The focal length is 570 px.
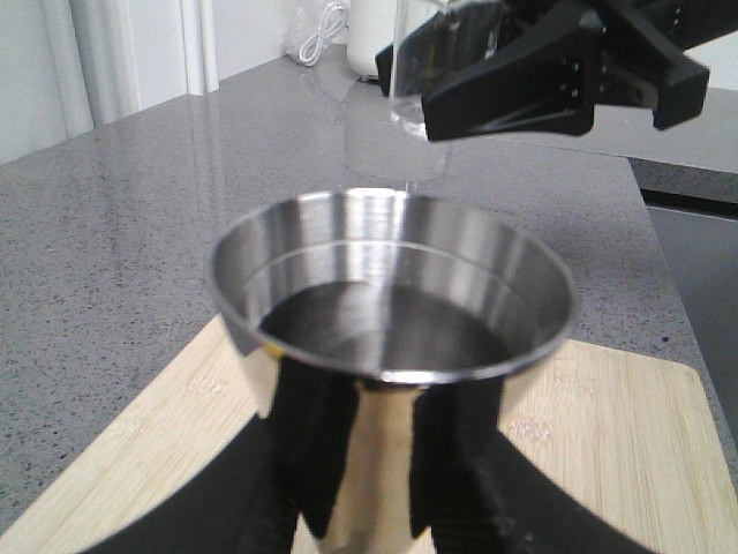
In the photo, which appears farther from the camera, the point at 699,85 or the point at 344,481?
the point at 699,85

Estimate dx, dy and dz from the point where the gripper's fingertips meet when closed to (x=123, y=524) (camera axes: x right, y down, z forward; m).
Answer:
(-0.094, 0.071, 0.104)

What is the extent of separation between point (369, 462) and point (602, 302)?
1.301ft

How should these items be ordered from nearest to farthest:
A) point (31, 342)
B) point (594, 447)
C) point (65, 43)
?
1. point (594, 447)
2. point (31, 342)
3. point (65, 43)

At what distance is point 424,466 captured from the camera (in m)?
0.070

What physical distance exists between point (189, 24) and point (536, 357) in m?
0.855

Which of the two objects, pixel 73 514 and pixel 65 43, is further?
pixel 65 43

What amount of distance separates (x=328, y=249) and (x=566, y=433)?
229mm

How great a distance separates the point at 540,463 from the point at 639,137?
0.691 m

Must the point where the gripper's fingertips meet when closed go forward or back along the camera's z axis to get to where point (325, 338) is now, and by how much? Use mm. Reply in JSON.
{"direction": "back", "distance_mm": 20}

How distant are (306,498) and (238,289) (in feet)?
0.103

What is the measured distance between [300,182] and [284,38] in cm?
64.9

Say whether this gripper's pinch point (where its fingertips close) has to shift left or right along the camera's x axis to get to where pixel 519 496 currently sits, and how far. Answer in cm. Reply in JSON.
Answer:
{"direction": "right", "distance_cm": 2.0}

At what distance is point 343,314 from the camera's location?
0.321 feet

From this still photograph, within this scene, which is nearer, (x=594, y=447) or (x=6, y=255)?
(x=594, y=447)

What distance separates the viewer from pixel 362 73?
100.4 centimetres

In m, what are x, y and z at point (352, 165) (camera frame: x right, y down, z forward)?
(-0.020, -0.100, 0.643)

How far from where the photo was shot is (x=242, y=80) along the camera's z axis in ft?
3.131

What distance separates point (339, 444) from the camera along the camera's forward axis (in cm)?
6.5

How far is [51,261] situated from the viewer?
1.377ft

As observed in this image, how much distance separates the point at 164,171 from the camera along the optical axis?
58.6 cm

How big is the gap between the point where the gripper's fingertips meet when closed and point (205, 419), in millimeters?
177

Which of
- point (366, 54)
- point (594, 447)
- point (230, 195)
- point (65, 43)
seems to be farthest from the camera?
point (366, 54)

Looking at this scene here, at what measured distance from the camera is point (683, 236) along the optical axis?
2.428 feet

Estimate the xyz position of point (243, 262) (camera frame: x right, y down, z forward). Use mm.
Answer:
(-18, 1, 83)

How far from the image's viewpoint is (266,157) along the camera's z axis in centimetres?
64.5

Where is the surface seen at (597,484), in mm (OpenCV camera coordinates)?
(101, 102, 254)
